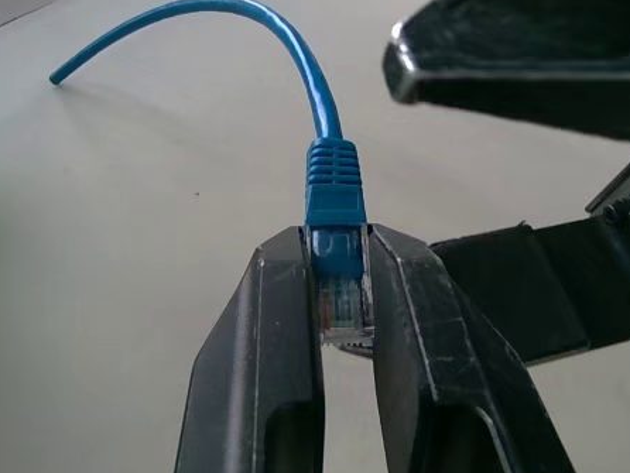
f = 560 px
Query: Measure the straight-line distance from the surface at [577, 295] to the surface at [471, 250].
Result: Approx. 26 mm
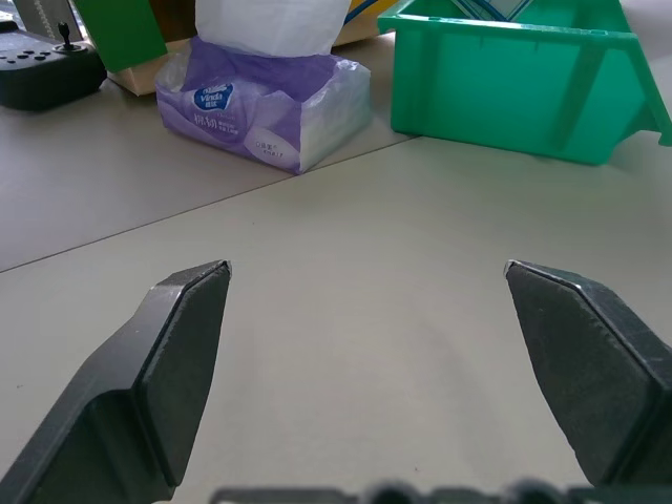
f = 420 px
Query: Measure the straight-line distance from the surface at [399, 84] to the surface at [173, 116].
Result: Approx. 151 mm
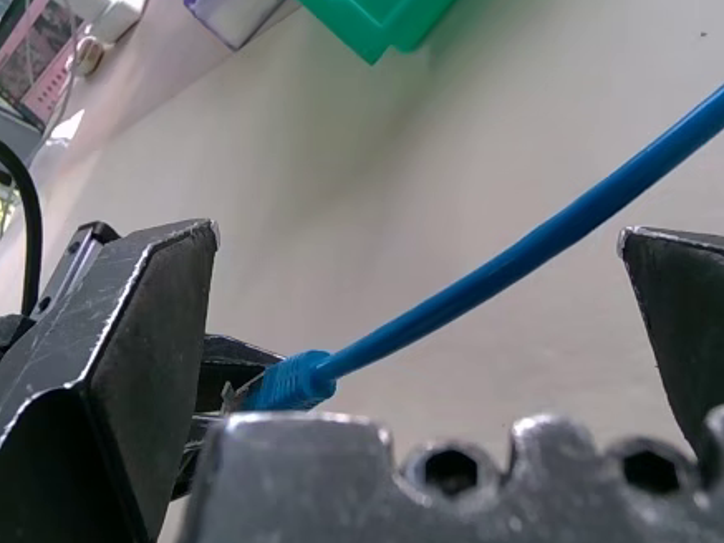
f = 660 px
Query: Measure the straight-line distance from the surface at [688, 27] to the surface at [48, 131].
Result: Approx. 795 mm
